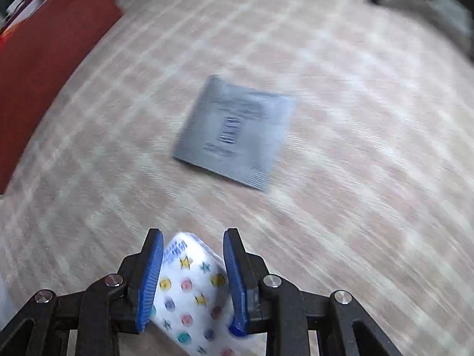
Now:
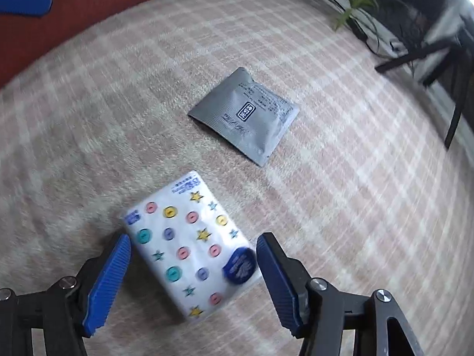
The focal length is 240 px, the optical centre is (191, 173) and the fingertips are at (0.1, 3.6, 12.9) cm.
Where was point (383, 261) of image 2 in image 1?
[431, 252]
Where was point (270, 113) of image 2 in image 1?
[258, 120]
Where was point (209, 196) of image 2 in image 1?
[200, 257]
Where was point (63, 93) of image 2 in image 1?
[58, 171]
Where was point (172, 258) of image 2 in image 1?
[179, 326]
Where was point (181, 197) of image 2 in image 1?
[172, 267]
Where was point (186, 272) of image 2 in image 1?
[195, 334]
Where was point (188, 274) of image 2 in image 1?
[197, 336]
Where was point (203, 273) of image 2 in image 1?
[210, 334]
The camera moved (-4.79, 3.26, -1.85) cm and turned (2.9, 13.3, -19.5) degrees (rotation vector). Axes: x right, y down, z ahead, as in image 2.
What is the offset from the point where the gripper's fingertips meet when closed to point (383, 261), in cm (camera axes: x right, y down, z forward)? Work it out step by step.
Match in image 1: (431, 252)
Lens distortion: too large to triangulate
Depth by eye ≈ 14.2 cm
Right of the camera ≈ 16.1 cm
Down from the camera ≈ 7.4 cm
From the fingertips = (right, down, depth) - fingertips = (16.1, 7.4, 14.2) - (0.1, 3.6, 12.9) = (16.0, 3.8, 1.3) cm
Is that point where the fingertips would close? no
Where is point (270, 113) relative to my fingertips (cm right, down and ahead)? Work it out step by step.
Match in image 1: (258, 120)
Lens distortion: small
With the camera's turn undone = (258, 120) rotated by (-2.9, -13.3, 19.5) degrees = (212, 149)
Parallax in x = 212 - 270 = -58 px
Pixels from centre = 212 - 191 = 21 px
Depth = (focal length · move right - pixels from centre · move ahead) / parallax = (240 · (-4.79) - 21 · (-1.85)) / (-58) = (-1149.6 - (-38.85)) / (-58) = -1110.75 / (-58) = 19.2 cm
Right of the camera ≈ 6.7 cm
Down from the camera ≈ -5.1 cm
From the fingertips = (right, down, depth) - fingertips = (6.7, -5.1, 19.2) - (0.1, 3.6, 12.9) = (6.6, -8.7, 6.3) cm
Is that point where the fingertips would close? no
